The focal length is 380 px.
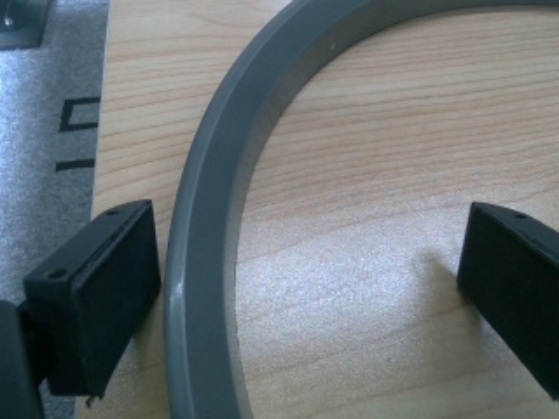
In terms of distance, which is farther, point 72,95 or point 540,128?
point 72,95

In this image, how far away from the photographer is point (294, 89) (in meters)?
0.13

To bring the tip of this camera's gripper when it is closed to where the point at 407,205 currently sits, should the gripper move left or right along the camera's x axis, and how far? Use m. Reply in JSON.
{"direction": "right", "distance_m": 0.030}

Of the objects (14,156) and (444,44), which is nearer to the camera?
(444,44)

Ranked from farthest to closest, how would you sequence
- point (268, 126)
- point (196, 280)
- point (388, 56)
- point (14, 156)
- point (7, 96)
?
point (7, 96), point (14, 156), point (388, 56), point (268, 126), point (196, 280)

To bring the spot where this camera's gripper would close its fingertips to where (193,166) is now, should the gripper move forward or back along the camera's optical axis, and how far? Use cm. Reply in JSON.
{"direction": "back", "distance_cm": 2.4}

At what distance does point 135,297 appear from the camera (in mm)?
80

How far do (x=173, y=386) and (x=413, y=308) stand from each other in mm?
64

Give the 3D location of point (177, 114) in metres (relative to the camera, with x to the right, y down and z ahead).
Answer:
(-0.035, -0.032, 0.129)

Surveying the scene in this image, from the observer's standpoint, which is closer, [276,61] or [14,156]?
[276,61]

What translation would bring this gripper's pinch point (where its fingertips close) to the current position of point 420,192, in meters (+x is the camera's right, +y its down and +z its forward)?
(0.034, -0.007, 0.005)

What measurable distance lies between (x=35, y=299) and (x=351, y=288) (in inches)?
2.86

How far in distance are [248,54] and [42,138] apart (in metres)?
0.97

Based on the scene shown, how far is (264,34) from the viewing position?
107 mm

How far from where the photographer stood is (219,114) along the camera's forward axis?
0.307 feet

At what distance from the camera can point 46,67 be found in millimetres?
999

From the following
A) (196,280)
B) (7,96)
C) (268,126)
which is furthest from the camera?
(7,96)

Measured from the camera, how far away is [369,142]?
0.408 ft

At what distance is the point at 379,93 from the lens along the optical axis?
134mm

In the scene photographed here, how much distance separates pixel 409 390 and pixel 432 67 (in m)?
0.11

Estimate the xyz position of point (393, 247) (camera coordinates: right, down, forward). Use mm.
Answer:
(33, 11, 108)

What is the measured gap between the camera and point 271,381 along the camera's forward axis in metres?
0.09

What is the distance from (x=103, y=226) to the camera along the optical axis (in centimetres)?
7.8

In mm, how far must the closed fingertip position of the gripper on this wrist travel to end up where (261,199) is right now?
15

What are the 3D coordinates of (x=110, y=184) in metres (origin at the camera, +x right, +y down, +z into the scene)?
(-0.052, -0.008, 0.116)

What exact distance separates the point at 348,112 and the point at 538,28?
3.61 inches

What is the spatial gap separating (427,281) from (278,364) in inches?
1.80
